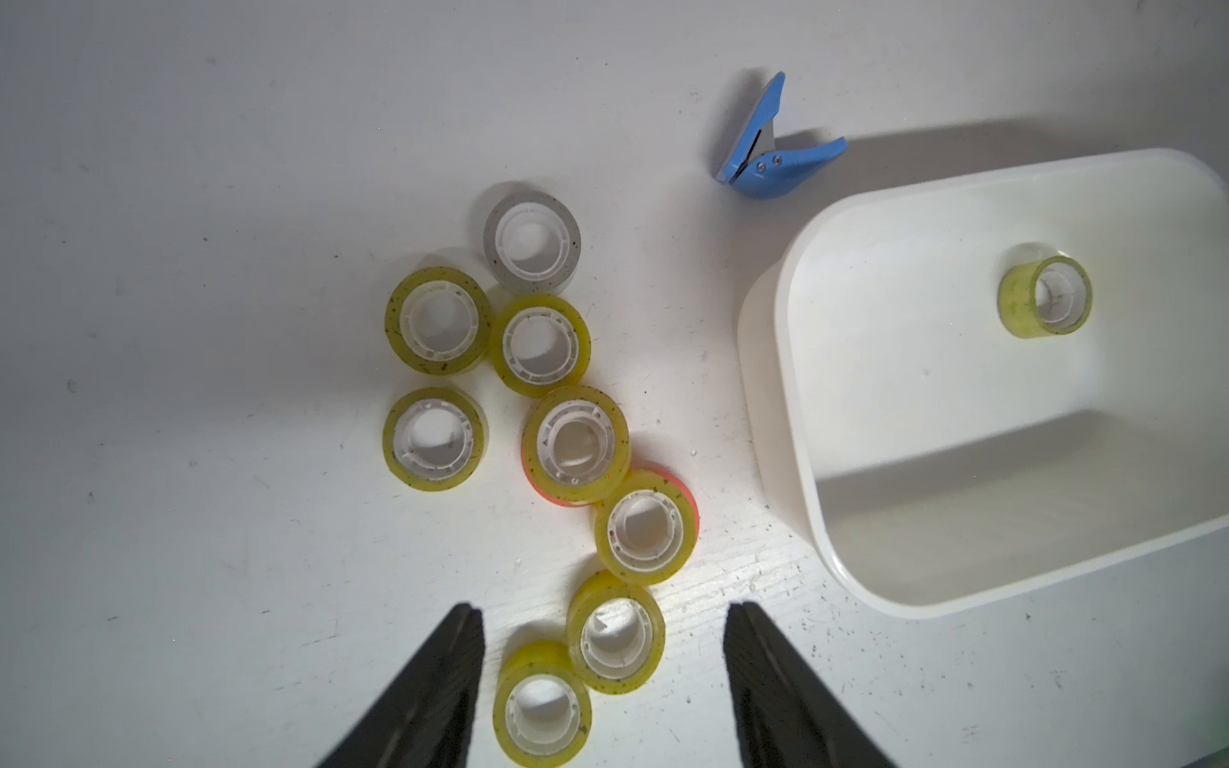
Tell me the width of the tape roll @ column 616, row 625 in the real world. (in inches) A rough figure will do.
About 2 inches

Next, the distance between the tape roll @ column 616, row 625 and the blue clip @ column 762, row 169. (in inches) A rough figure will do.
About 9 inches

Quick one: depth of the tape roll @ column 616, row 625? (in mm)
About 224 millimetres

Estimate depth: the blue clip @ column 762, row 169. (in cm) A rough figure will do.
About 22 centimetres

